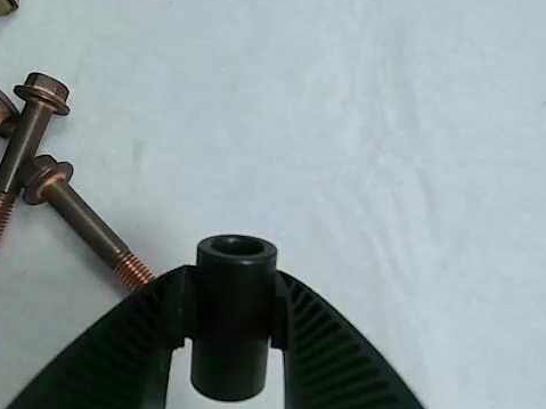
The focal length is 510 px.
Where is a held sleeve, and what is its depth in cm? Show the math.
Pixel: (236, 325)
Edges: (234, 401), (245, 236)
Apparent size = sqrt((245 - 234)**2 + (401 - 236)**2) = 165 px
Real size ~ 4.3 cm
Depth = focal length * real size / apparent size = 510 * 4.3 / 165 = 13.3 cm
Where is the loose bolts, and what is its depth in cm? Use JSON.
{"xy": [10, 176], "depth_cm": 18.4}
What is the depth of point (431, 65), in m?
0.21
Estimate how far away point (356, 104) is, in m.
0.20
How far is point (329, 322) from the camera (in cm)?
11.3
